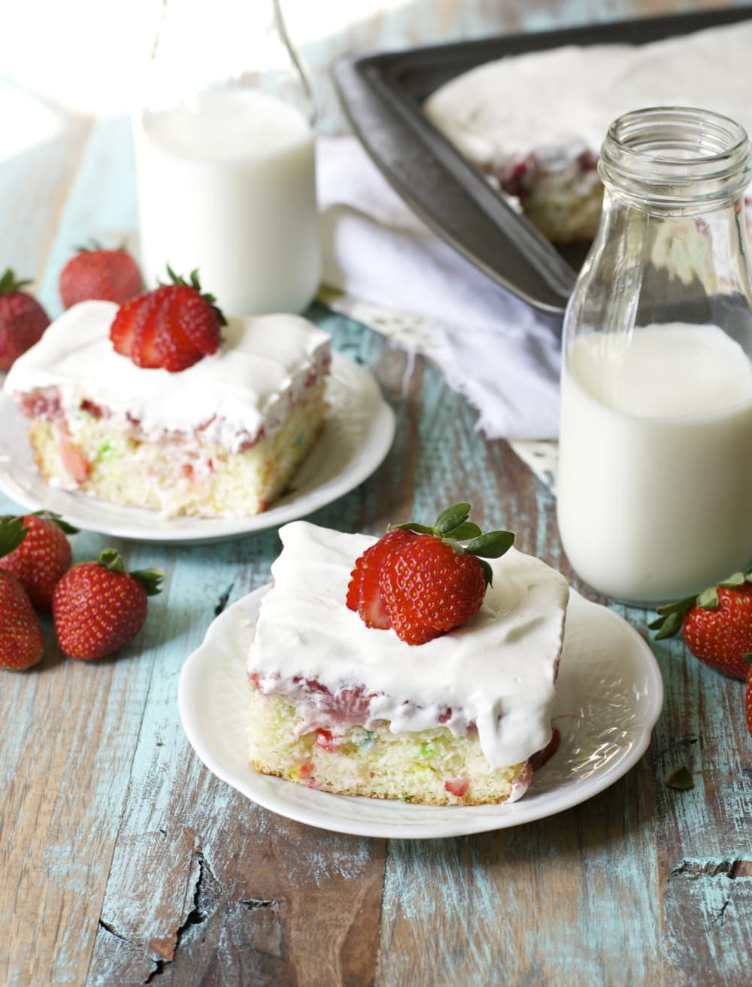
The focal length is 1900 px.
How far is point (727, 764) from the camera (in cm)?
63.4
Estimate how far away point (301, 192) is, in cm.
85.5
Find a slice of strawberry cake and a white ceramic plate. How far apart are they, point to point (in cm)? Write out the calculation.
Slice of strawberry cake: at (404, 664), depth ~ 58.9 cm
White ceramic plate: at (569, 777), depth ~ 60.3 cm
Gap in the image plane ~ 6.4 cm
Depth gap = 60.3 - 58.9 = 1.4 cm
Distance = sqrt(gap in the image plane**2 + depth gap**2) = sqrt(6.4**2 + 1.4**2) = 6.6 cm
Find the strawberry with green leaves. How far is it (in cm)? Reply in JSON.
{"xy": [426, 576], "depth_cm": 58.5}
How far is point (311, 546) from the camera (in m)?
0.630
